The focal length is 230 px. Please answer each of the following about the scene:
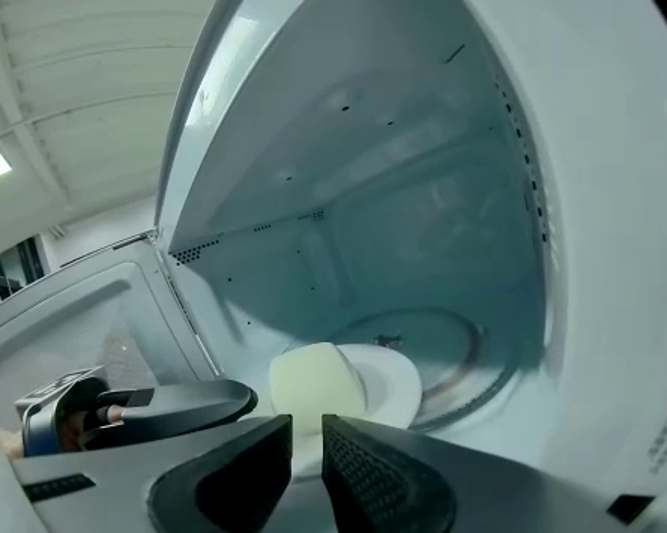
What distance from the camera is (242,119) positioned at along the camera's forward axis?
0.078m

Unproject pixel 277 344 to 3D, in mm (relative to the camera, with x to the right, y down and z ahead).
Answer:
(-77, 107, 292)

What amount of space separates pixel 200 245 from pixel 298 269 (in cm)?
16.0

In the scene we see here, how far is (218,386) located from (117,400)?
0.066m

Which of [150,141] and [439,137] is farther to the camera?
[150,141]

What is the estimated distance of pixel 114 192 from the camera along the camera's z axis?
2.426 m

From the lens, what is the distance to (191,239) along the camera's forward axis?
8.36 inches

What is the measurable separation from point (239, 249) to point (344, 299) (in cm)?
20.2

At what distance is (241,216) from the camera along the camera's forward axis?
8.79 inches

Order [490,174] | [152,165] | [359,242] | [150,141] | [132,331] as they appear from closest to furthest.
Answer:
[132,331]
[490,174]
[359,242]
[150,141]
[152,165]

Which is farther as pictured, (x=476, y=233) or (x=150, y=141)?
(x=150, y=141)

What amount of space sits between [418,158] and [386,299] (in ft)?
0.674

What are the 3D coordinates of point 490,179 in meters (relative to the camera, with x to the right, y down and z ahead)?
(0.173, -0.100, 0.229)

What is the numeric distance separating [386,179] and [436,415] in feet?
0.918

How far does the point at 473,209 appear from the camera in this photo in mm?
252

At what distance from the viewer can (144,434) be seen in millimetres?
72

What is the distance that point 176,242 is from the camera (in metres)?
0.192

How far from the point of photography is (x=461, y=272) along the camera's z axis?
28.1 cm

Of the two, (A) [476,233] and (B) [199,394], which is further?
(A) [476,233]

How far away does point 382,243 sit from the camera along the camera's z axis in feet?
1.143

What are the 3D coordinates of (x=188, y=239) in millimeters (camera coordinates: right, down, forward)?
(-147, -32, 207)

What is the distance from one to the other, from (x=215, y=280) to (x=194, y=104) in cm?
20.9

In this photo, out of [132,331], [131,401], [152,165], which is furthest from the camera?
[152,165]
